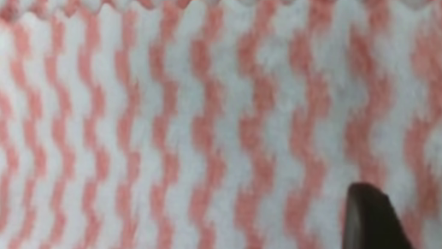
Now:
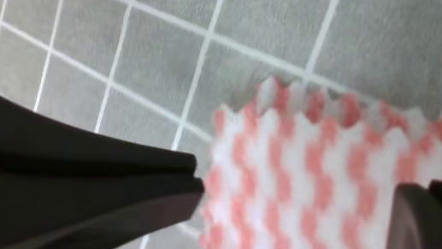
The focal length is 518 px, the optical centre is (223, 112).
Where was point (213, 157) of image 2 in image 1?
out of view
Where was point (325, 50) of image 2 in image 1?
out of view
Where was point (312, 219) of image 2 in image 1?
[2, 102]
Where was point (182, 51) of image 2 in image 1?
out of view
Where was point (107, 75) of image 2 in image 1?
out of view
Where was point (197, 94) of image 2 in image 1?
out of view
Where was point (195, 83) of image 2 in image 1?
out of view
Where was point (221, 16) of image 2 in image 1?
out of view
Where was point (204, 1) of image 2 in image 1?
out of view
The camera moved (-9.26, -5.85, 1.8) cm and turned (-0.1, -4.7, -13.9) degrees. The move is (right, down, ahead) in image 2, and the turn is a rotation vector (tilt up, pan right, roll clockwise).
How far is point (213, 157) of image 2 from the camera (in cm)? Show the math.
Same point in image 1: out of view, so can't triangulate
Estimated depth ≈ 20.9 cm
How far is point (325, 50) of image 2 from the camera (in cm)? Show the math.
Same point in image 1: out of view, so can't triangulate
Estimated depth ≈ 18.1 cm
